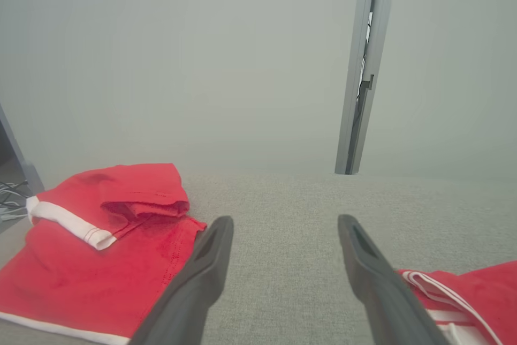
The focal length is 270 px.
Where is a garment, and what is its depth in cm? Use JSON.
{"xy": [72, 290], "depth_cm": 21.2}
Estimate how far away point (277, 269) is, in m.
0.254
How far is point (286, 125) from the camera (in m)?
0.715
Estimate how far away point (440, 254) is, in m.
0.276
